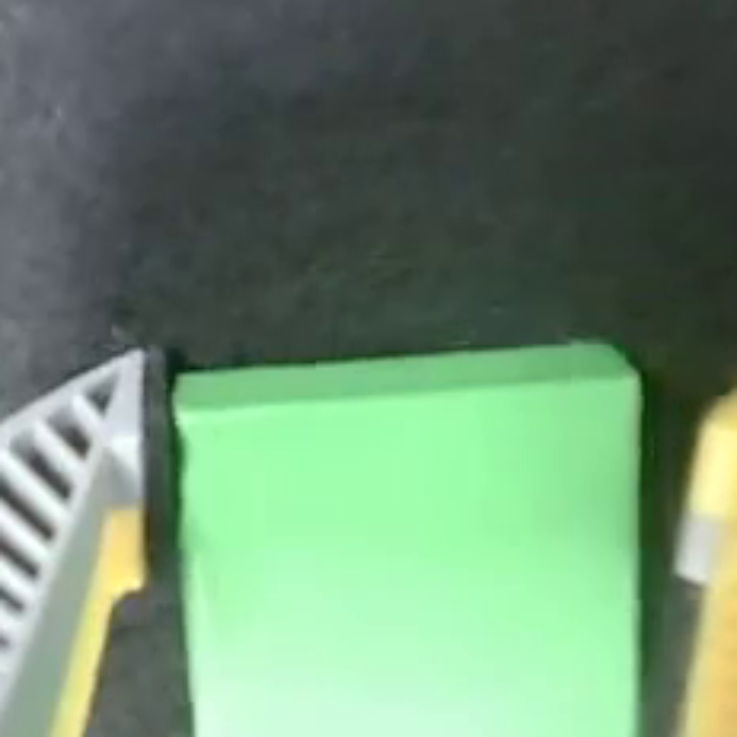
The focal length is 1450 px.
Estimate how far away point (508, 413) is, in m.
0.12
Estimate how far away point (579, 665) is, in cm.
12.9
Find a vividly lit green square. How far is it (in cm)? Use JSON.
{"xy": [409, 575], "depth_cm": 12.7}
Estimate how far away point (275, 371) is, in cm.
12.9
